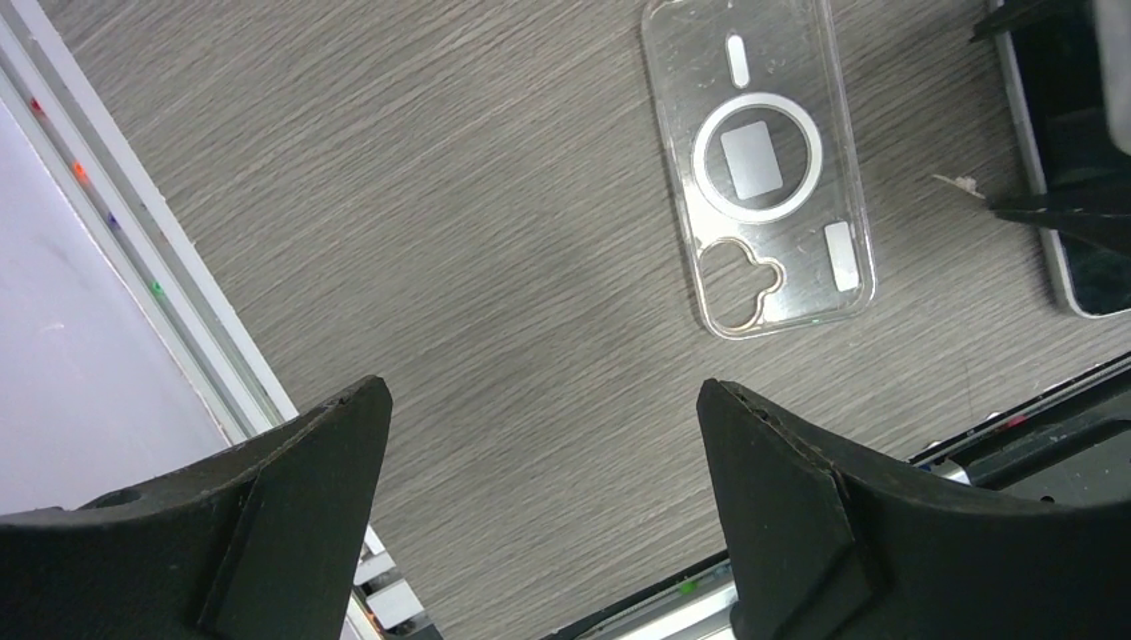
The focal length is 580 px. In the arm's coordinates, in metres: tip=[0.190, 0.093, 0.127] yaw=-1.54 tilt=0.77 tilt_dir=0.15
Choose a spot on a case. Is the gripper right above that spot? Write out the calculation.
Case: at (743, 66)
Going straight down, the gripper lands at: (586, 331)
Error right in the picture ≈ 0.068 m
Error up in the picture ≈ 0.117 m
Picture right, in the arm's axes = (cos(yaw), sin(yaw)) = (cos(-1.54), sin(-1.54)) = (0.031, -1.000)
Picture up, in the arm's axes = (-sin(yaw), cos(yaw)) = (1.000, 0.031)
Move = error right × picture right + error up × picture up = 0.068 × (0.031, -1.000) + 0.117 × (1.000, 0.031) = (0.119, -0.064) m
New position = tip + move = (0.190, 0.093) + (0.119, -0.064) = (0.309, 0.029) m
Distance to move = √(0.119² + (-0.064)²) = 0.135 m
Lined up (within 0.02 m)? 0.135 ≥ 0.02, so no
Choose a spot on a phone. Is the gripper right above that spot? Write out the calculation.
Phone: at (1050, 52)
Going straight down, the gripper lands at: (586, 331)
Error right in the picture ≈ 0.188 m
Error up in the picture ≈ 0.117 m
Picture right, in the arm's axes = (cos(yaw), sin(yaw)) = (cos(-1.54), sin(-1.54)) = (0.031, -1.000)
Picture up, in the arm's axes = (-sin(yaw), cos(yaw)) = (1.000, 0.031)
Move = error right × picture right + error up × picture up = 0.188 × (0.031, -1.000) + 0.117 × (1.000, 0.031) = (0.123, -0.184) m
New position = tip + move = (0.190, 0.093) + (0.123, -0.184) = (0.313, -0.091) m
Distance to move = √(0.123² + (-0.184)²) = 0.221 m
Lined up (within 0.02 m)? 0.221 ≥ 0.02, so no
